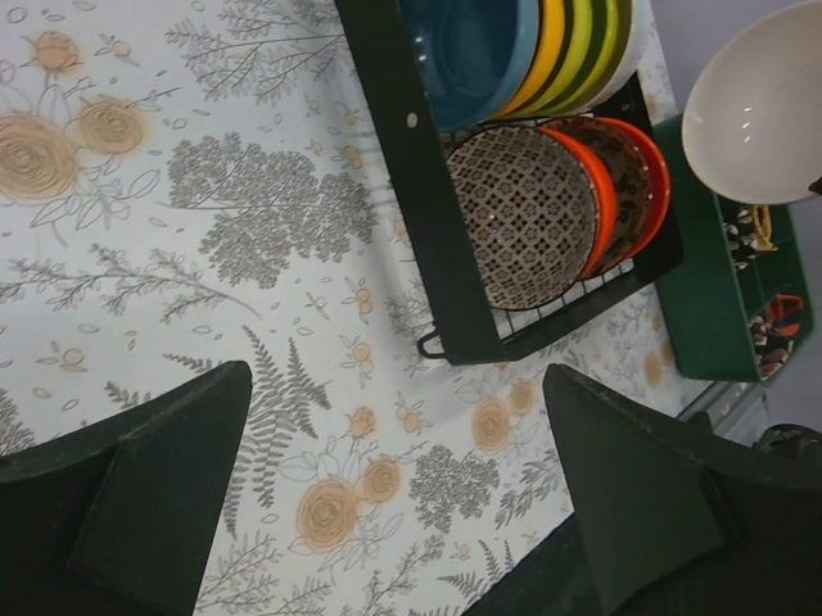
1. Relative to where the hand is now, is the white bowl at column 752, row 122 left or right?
right
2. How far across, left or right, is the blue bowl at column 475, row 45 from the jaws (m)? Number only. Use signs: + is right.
0.048
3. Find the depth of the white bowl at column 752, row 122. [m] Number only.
0.359
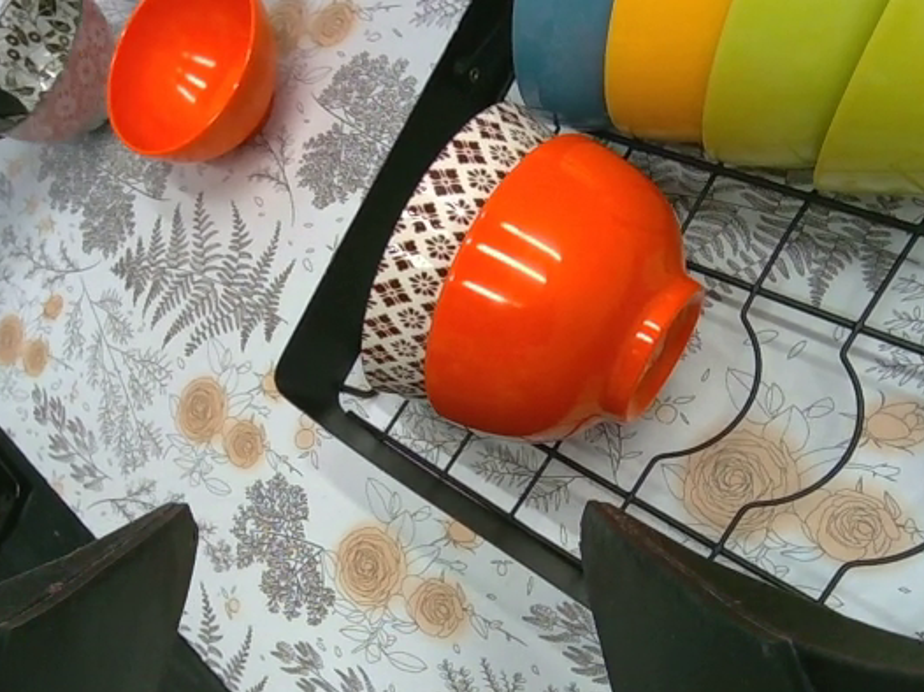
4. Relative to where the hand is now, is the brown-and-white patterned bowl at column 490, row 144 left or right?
right
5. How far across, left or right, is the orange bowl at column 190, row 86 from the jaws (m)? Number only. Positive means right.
-0.121
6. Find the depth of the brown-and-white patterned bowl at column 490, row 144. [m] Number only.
0.214
